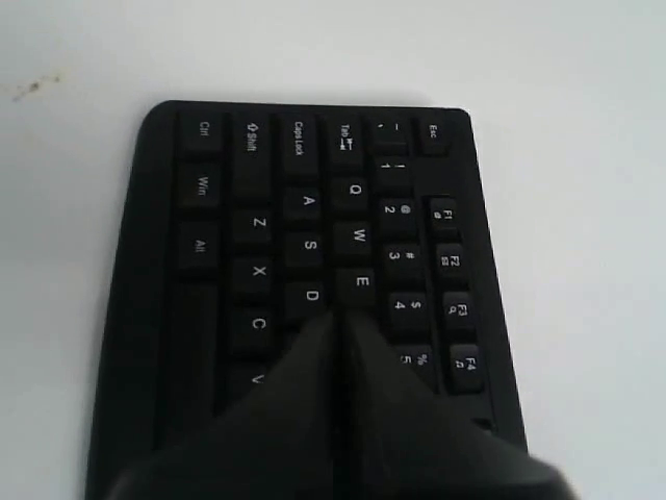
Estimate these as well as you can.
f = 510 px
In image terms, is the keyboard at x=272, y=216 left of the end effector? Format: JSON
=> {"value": true}
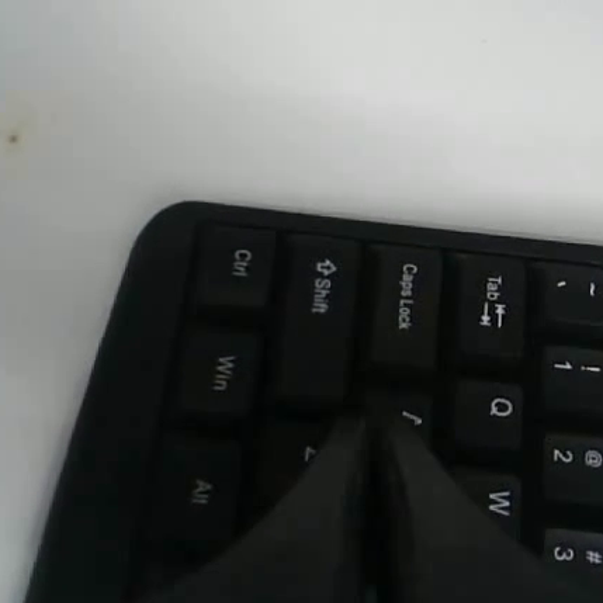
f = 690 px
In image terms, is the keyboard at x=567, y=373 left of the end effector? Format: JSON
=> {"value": false}
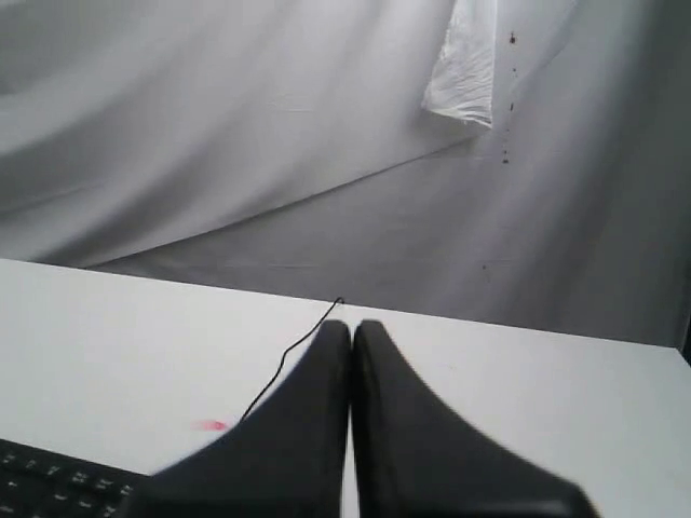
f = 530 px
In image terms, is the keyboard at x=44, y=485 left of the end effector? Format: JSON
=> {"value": true}
